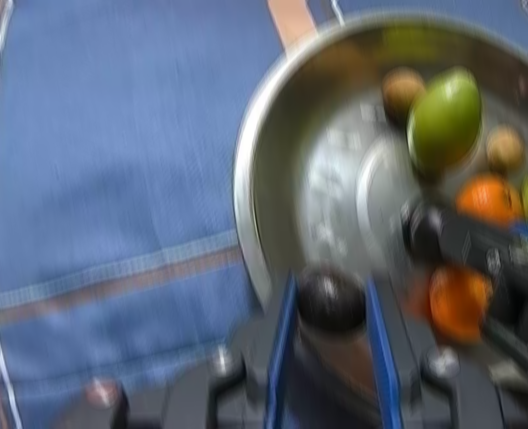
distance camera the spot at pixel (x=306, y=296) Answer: I'd say 12.4cm.
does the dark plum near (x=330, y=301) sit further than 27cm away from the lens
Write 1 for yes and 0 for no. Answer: 0
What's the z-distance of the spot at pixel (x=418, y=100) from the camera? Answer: It's about 18.6cm away.
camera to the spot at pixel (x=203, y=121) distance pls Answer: Roughly 20.8cm from the viewpoint.
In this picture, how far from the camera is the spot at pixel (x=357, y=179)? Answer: It's 20.3cm away.
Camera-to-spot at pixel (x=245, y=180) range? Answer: Depth: 16.3cm.
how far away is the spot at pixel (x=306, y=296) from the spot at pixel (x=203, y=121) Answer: Roughly 12.1cm.
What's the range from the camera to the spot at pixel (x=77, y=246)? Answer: Around 18.1cm.
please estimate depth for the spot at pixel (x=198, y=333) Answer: The depth is 17.1cm.
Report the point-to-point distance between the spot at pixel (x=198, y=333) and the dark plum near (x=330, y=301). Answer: My estimate is 7.5cm.
